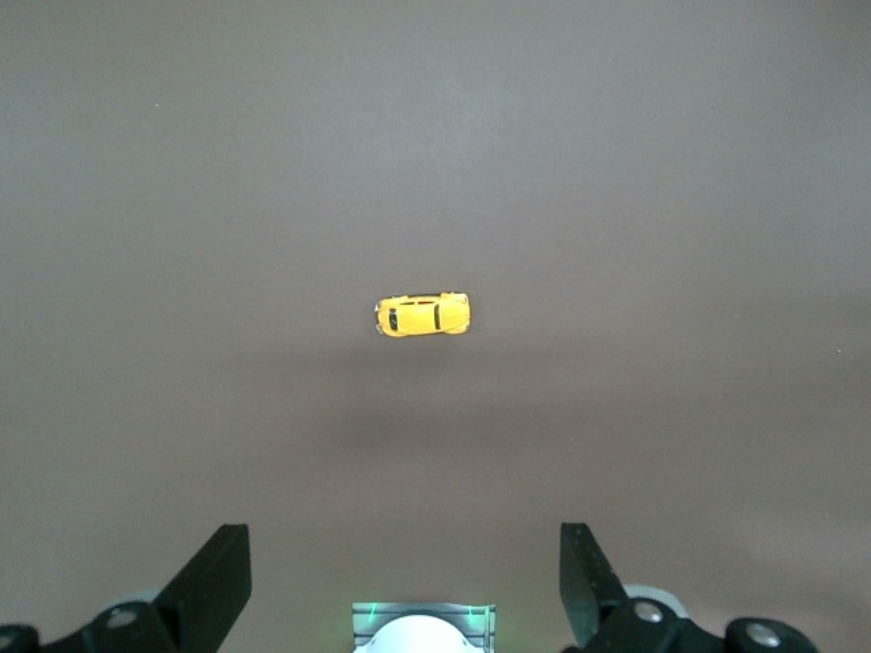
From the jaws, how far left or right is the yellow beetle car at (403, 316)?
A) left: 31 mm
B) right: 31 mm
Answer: A
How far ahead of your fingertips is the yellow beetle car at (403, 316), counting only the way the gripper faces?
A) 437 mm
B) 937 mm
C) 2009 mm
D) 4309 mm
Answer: A
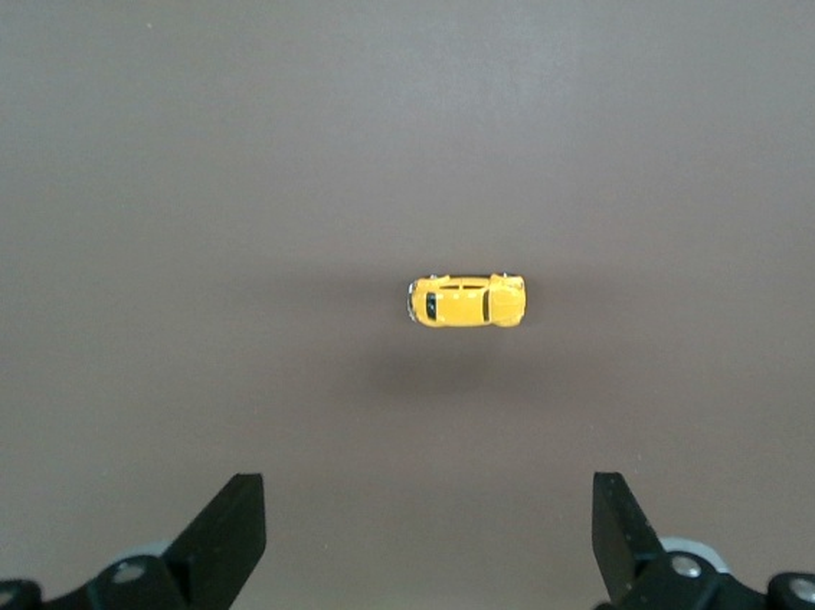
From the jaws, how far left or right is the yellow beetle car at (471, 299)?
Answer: Right: 15 mm.
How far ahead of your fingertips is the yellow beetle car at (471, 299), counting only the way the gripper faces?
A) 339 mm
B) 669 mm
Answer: A
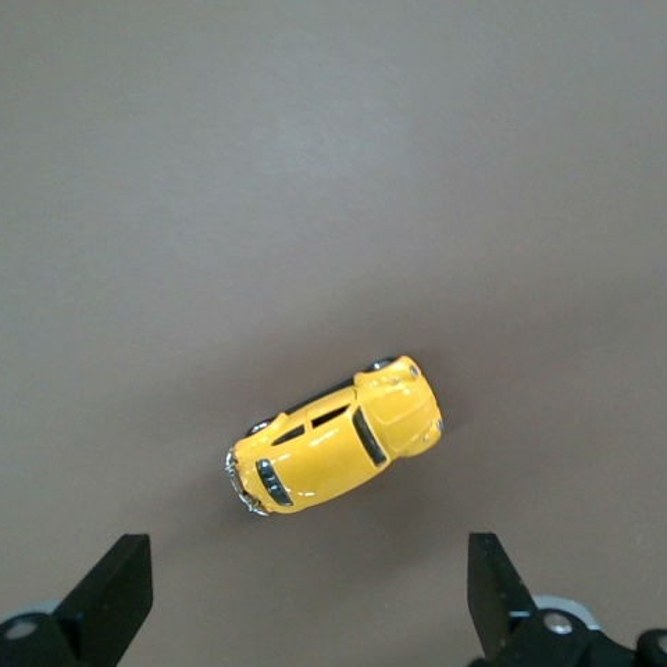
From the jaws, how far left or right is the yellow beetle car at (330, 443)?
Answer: Right: 3 mm.
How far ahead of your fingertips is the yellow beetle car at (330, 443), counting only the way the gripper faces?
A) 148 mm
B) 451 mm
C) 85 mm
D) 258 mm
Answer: C
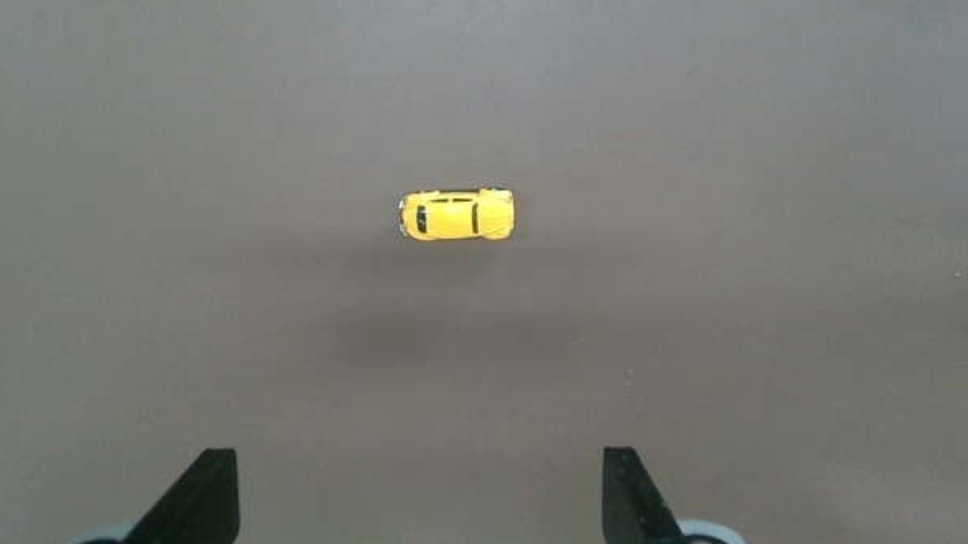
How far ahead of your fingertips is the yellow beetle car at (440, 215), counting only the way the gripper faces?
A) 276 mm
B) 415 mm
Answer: B
